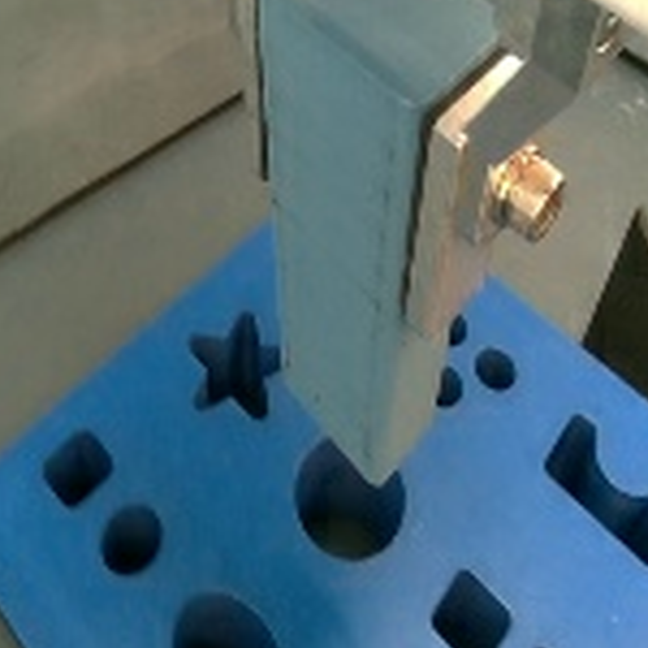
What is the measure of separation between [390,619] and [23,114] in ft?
0.972

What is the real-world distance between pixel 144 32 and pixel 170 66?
0.072 ft

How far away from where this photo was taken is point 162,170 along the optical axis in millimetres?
428

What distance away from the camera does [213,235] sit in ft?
1.316

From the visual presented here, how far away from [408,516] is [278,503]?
0.163 feet

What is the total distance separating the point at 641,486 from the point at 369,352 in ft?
0.536

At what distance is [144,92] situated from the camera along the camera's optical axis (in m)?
0.425

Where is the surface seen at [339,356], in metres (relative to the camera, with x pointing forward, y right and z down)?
(0.180, 0.004, 0.007)

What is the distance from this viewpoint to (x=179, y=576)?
0.782ft

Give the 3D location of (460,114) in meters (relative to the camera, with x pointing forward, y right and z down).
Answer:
(0.120, 0.024, -0.028)

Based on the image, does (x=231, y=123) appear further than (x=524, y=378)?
Yes

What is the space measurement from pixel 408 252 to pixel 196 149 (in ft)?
1.068

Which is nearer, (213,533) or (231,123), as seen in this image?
(213,533)

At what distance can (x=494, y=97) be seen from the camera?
11.8cm

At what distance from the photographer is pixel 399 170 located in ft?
0.423

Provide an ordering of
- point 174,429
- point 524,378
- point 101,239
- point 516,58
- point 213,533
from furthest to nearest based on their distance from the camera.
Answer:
1. point 101,239
2. point 524,378
3. point 174,429
4. point 213,533
5. point 516,58

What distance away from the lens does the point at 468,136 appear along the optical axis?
0.388ft

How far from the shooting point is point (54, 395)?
0.334 meters

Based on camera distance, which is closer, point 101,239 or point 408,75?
point 408,75

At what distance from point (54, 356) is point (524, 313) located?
235mm

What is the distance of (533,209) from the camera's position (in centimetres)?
12.2

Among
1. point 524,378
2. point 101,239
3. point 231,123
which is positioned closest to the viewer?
point 524,378

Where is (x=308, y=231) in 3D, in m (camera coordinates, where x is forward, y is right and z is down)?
(0.162, -0.004, -0.017)
